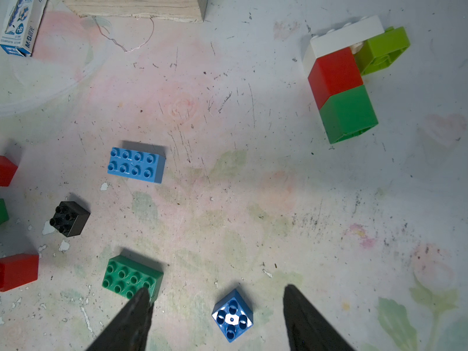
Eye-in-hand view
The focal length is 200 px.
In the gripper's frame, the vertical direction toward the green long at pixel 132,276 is down.
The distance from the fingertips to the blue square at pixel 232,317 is 13.6cm.
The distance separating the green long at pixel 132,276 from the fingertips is 16.6cm.
